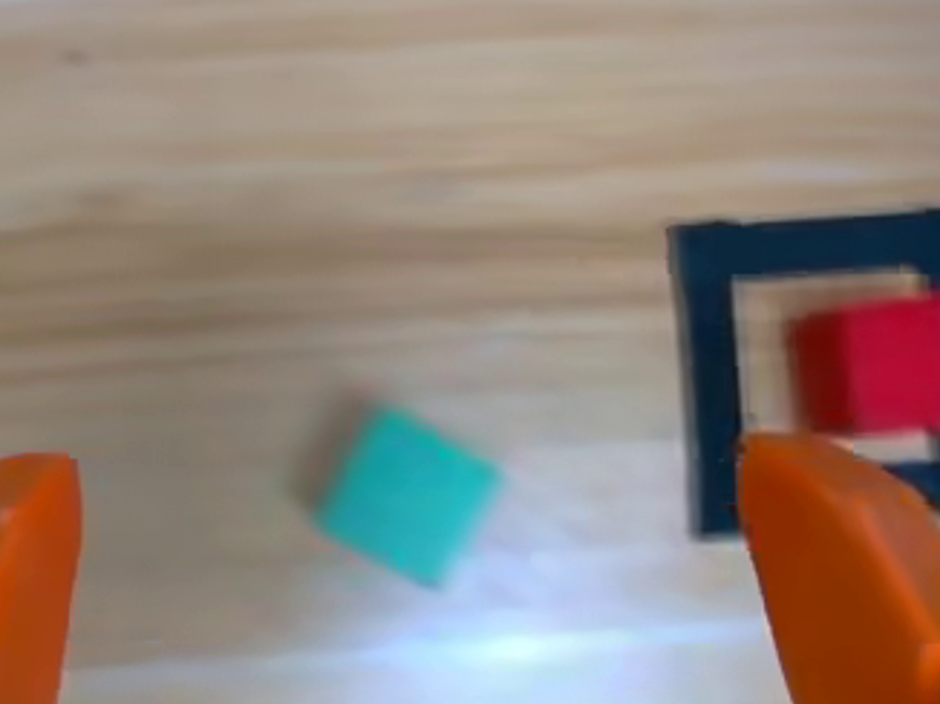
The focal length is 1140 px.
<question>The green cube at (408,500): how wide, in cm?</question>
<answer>Probably around 4.2 centimetres.</answer>
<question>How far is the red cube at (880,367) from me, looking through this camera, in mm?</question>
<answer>Depth: 333 millimetres.</answer>
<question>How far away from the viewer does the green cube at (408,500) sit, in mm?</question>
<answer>323 millimetres or so.</answer>
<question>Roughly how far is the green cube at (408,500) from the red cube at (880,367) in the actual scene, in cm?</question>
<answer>Best guess: 14.5 centimetres.</answer>
